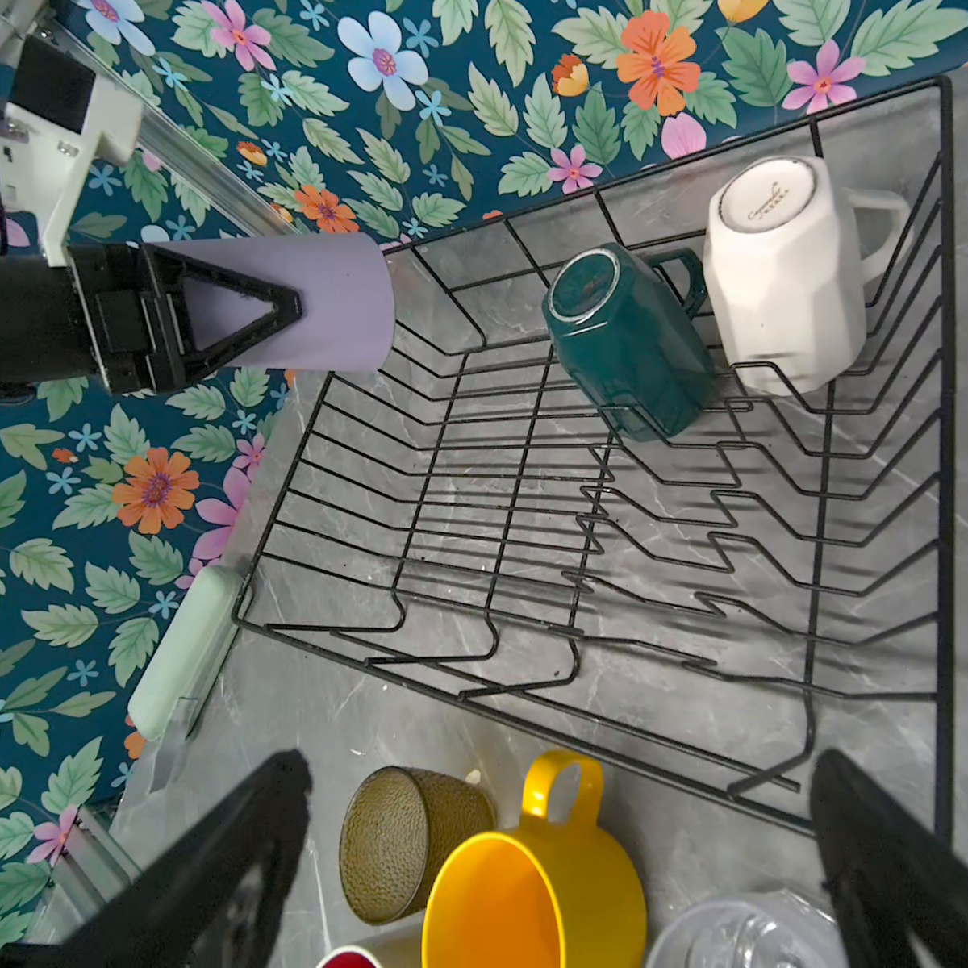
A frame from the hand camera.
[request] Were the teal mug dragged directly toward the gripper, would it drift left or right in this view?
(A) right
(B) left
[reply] (B)
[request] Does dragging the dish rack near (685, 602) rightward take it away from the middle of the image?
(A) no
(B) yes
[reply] (B)
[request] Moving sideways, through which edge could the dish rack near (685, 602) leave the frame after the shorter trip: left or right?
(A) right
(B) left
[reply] (A)
